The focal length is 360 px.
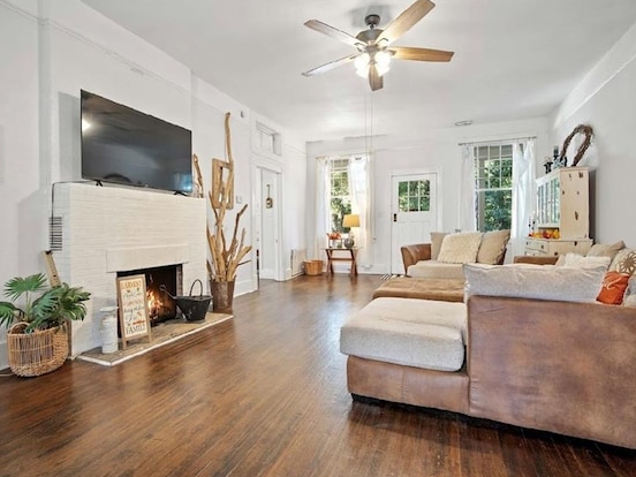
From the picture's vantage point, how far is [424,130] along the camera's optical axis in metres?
6.99

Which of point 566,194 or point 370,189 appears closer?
point 566,194

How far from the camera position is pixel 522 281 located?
1.72 metres

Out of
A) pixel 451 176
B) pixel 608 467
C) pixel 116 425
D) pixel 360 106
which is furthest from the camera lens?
pixel 451 176

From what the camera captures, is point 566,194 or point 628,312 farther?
point 566,194

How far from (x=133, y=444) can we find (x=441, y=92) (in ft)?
16.7

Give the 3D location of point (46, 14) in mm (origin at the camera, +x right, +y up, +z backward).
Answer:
(-2058, 1699, -2756)

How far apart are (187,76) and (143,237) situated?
2.03 m

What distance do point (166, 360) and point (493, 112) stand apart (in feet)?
19.2

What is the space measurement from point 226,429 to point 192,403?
36cm

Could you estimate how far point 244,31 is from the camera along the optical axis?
334cm

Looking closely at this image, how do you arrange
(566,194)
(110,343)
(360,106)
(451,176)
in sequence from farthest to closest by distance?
(451,176) → (360,106) → (566,194) → (110,343)

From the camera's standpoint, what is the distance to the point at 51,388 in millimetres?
2236

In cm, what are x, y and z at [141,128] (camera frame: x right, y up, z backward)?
(-166, 103, -341)

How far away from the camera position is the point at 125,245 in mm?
3130

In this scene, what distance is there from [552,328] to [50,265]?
322cm

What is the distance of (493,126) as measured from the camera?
258 inches

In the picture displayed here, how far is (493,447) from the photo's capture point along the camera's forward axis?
1643 mm

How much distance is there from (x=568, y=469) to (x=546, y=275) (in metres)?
0.80

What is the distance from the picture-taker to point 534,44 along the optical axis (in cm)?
368

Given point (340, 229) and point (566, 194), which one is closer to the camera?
point (566, 194)

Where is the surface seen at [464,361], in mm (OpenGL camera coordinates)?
(749, -626, -1865)

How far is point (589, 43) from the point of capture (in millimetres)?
3692
